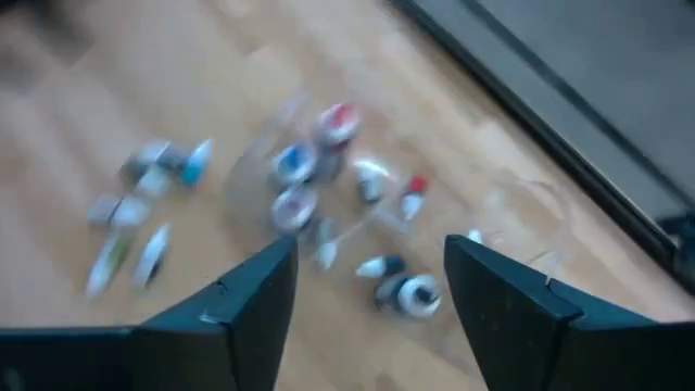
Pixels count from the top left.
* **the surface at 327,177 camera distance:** 38 centimeters
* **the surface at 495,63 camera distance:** 46 centimeters
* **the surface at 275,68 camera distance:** 42 centimeters
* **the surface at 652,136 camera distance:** 48 centimeters
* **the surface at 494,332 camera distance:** 8 centimeters
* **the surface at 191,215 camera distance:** 35 centimeters
